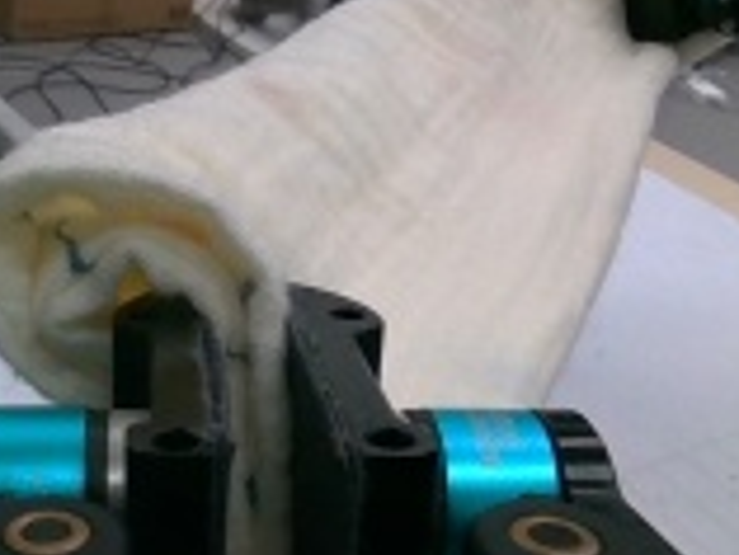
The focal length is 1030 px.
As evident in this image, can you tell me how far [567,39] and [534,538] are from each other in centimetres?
22.0

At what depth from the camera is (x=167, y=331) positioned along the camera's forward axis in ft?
0.317

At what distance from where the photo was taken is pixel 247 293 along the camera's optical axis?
106 mm

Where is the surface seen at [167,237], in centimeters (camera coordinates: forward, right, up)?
(10.4, -2.1, 0.4)

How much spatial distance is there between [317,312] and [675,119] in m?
2.944

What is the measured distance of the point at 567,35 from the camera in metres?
0.278

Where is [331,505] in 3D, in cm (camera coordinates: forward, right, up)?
(8.3, -0.3, -1.8)

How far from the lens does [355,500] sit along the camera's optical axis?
78 mm

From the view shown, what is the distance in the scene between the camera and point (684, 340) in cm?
53.3

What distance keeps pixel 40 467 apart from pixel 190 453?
0.013 meters

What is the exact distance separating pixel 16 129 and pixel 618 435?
1629mm

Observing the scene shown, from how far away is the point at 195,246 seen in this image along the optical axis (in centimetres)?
10.5

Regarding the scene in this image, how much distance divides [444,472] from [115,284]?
43 millimetres

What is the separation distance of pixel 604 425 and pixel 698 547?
0.067 metres

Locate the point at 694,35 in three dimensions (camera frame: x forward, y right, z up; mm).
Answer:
(306, 85, 65)

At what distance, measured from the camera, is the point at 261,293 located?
10.4 cm

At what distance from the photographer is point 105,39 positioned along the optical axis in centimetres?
255.0

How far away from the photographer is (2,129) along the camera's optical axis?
1.838m
